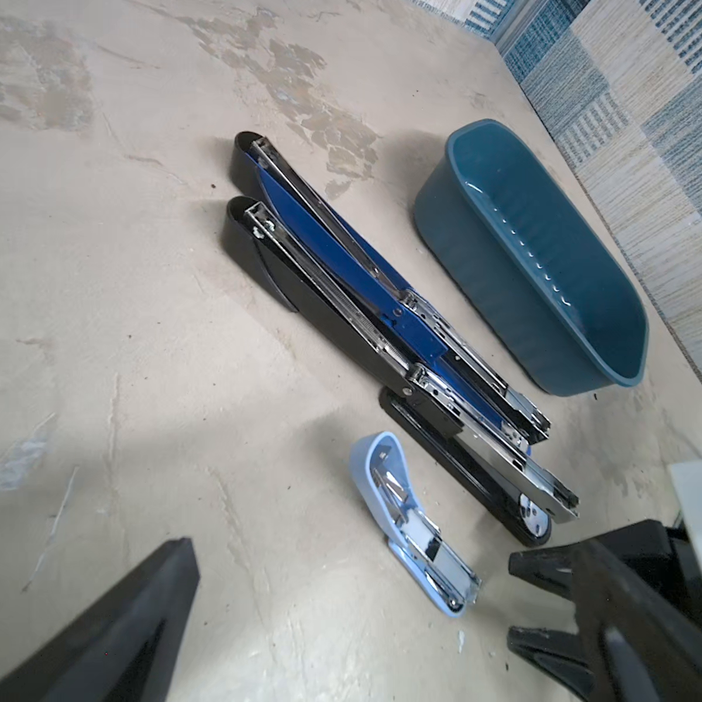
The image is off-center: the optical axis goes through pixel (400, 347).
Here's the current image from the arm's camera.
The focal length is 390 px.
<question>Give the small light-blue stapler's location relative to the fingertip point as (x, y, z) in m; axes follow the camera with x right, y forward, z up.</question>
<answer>(0.018, 0.117, -0.042)</answer>
